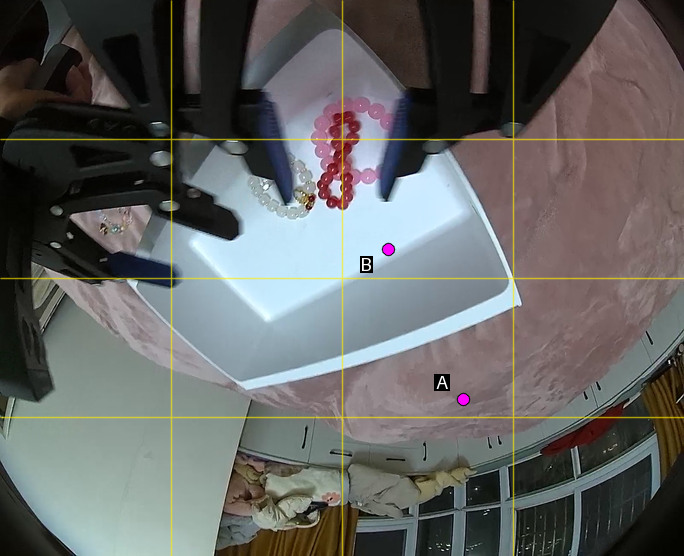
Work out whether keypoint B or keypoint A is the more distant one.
keypoint A
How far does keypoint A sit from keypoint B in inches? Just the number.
11.1
